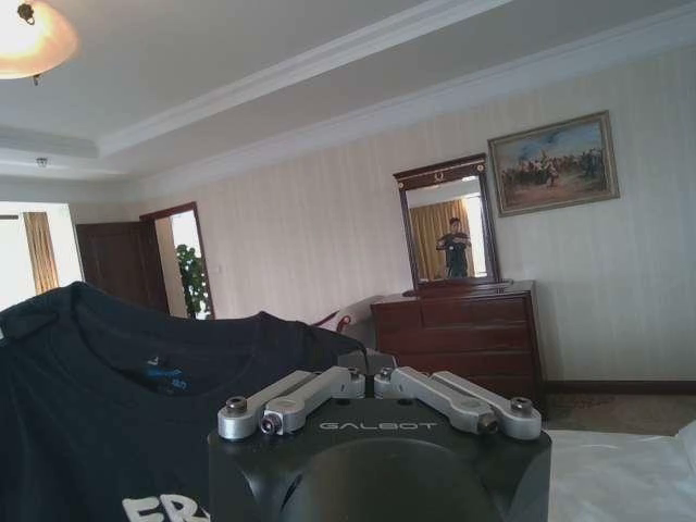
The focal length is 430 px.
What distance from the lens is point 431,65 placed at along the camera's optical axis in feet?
9.544

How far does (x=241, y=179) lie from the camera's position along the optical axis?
4.334m

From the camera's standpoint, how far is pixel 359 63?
8.858ft

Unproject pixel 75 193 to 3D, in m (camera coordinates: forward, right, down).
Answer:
(4.492, -2.832, -0.764)

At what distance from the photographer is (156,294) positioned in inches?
197.63

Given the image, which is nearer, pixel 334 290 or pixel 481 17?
pixel 481 17

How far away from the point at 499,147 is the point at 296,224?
6.316 feet

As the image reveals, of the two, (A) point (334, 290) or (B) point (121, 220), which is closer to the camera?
(A) point (334, 290)

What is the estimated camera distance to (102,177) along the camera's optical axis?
453.5 cm

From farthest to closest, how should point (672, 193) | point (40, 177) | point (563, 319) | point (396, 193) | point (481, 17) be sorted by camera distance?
point (40, 177), point (396, 193), point (563, 319), point (672, 193), point (481, 17)

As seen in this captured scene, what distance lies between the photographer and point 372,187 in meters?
3.707

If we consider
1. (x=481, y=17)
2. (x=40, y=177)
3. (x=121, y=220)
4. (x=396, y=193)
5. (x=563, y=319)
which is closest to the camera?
(x=481, y=17)

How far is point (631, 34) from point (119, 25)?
3.102 m

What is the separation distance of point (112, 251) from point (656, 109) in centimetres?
501.3

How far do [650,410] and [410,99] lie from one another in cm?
279.7

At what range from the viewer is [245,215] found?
4370 mm

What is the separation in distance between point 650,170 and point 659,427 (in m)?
1.637

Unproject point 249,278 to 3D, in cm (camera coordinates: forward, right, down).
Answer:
(442.7, -96.0, 14.7)

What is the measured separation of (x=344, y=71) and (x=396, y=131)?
2.961 ft

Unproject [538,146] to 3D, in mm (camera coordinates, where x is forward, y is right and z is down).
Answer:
(3078, 1432, -864)

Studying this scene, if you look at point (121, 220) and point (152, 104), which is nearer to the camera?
point (152, 104)

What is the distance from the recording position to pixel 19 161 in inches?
139.35

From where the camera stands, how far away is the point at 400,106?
11.461ft
